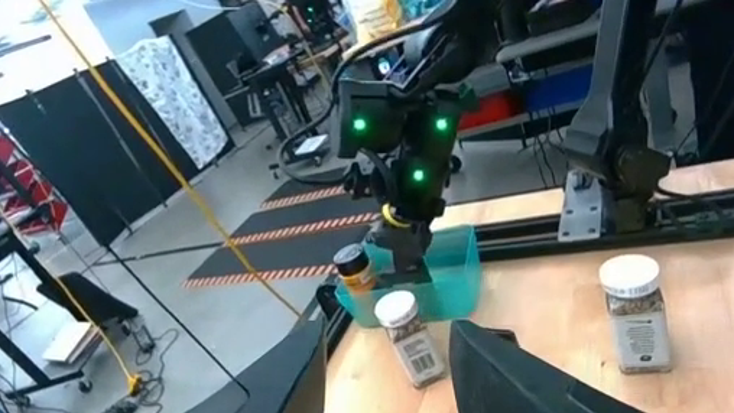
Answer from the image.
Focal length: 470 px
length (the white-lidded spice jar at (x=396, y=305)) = 0.114 m
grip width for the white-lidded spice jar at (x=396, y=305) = 0.038 m
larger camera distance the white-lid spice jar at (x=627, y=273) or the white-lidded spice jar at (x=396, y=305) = The white-lidded spice jar
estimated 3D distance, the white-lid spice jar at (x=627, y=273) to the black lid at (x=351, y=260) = 0.319 m
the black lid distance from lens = 0.613 m
